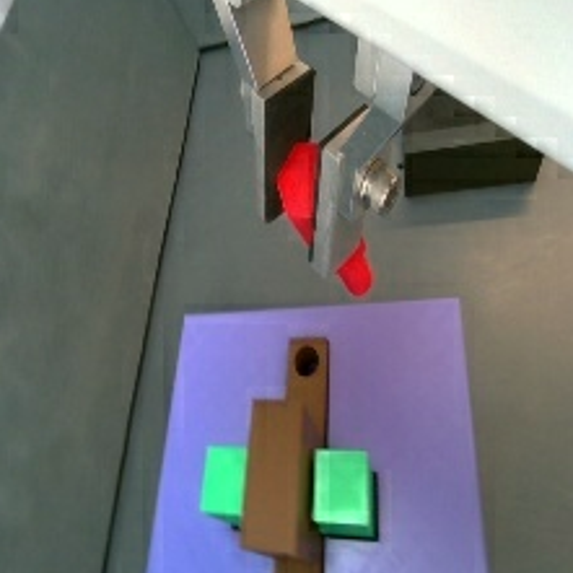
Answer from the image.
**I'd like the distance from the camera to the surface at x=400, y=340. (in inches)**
Depth: 12.1 in.

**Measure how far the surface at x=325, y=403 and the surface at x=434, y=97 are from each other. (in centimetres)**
27.5 cm

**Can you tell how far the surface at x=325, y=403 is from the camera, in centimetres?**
It's about 29.4 cm away.

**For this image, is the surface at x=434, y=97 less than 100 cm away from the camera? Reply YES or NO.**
YES

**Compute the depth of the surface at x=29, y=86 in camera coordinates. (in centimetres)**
I'd say 42.7 cm.

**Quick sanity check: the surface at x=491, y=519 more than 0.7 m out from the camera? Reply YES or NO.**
NO

